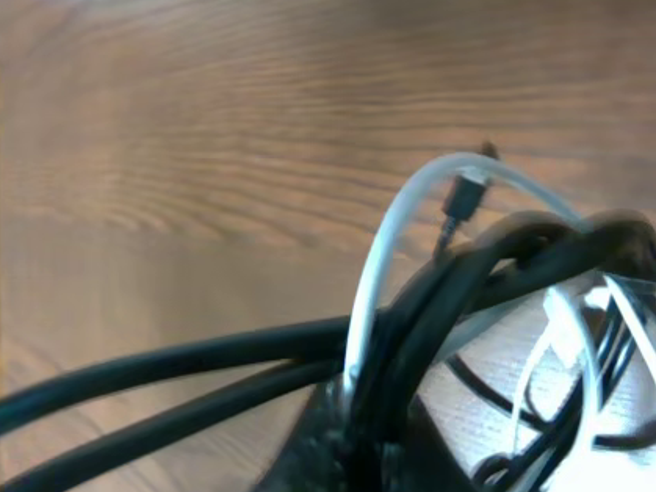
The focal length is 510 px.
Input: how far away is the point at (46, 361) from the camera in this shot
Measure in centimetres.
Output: Roughly 68.9 cm
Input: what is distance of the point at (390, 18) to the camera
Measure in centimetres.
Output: Roughly 29.0 cm
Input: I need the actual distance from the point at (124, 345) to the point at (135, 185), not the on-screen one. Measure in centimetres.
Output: Roughly 16.6 cm
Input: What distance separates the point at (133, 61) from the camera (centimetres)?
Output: Roughly 49.5 cm
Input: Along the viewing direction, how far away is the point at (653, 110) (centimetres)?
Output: Roughly 20.3 cm
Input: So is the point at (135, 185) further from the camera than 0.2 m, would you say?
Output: Yes
